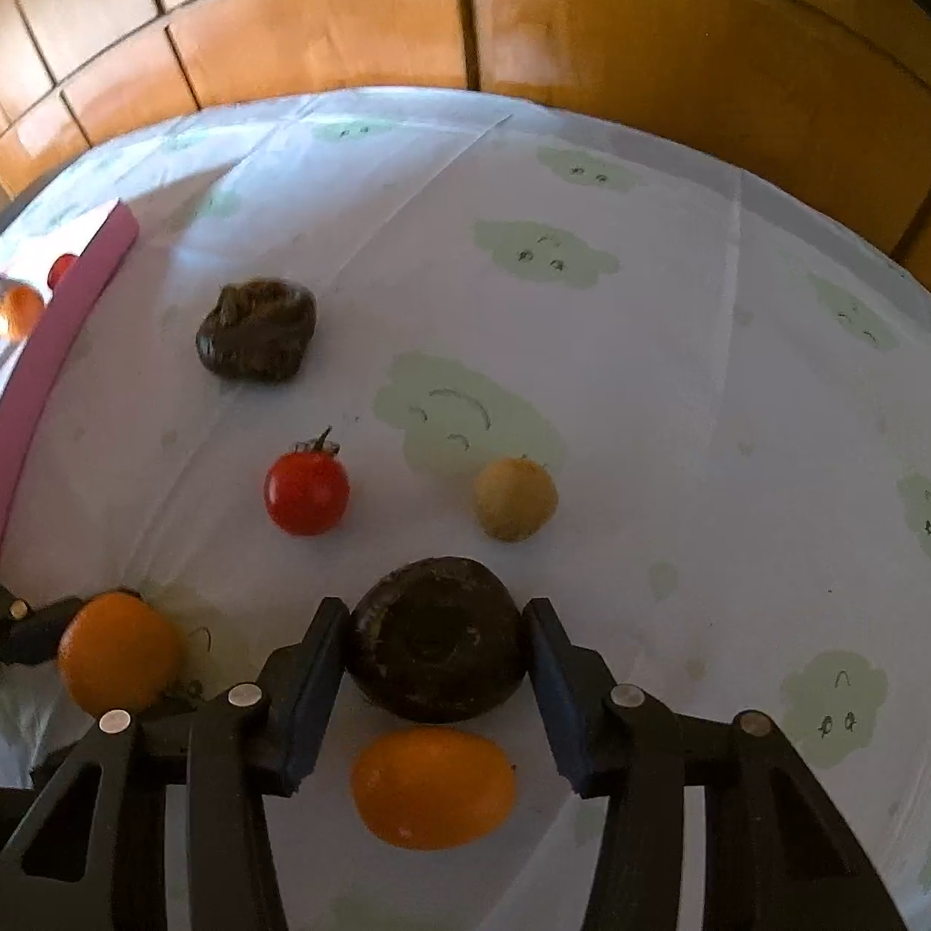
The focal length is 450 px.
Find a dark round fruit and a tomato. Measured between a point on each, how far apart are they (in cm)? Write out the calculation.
Dark round fruit: pixel (437, 648), depth ≈ 10.1 cm
Tomato: pixel (306, 491), depth ≈ 12.4 cm
Offset in the image plane ≈ 5.2 cm
Depth offset = 12.4 - 10.1 = 2.3 cm
Straight-line distance = √(offset in the image plane² + depth offset²) = √(5.2² + 2.3²) = 5.7 cm
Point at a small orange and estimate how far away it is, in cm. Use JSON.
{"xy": [433, 788], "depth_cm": 8.3}
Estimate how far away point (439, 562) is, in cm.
11.3
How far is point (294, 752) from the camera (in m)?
0.067
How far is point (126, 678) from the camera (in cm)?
9.8
